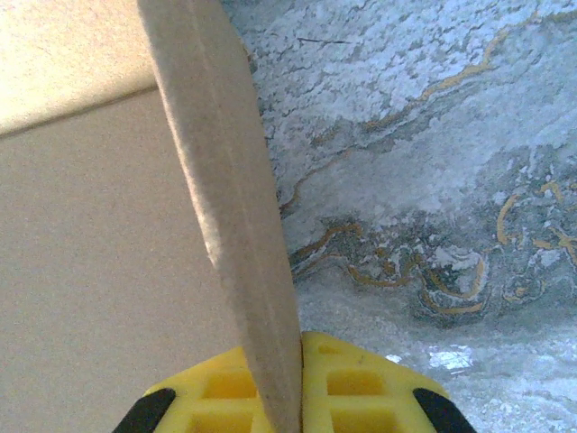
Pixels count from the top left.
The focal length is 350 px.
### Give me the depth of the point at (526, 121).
8.8 centimeters

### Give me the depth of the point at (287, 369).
6.2 centimeters

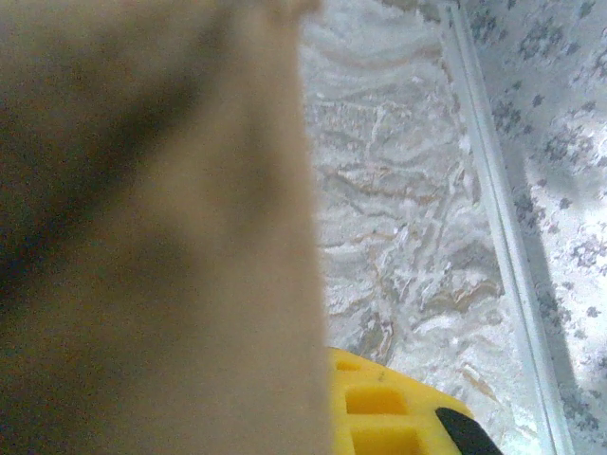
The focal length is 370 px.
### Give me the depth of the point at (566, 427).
40.4 centimeters

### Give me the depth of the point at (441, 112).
37.2 centimeters

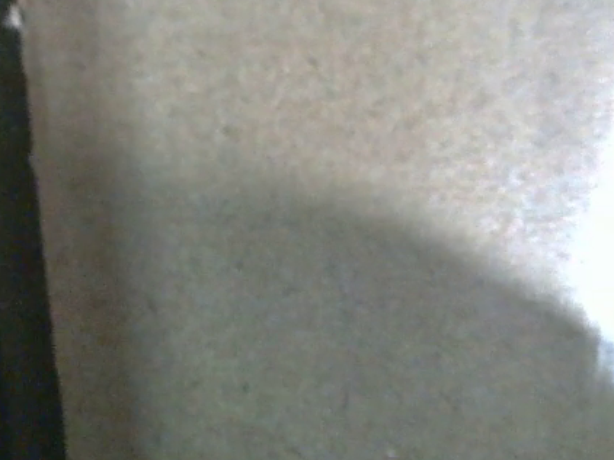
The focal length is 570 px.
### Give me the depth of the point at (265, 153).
5.0 centimeters

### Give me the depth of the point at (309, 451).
5.8 centimeters

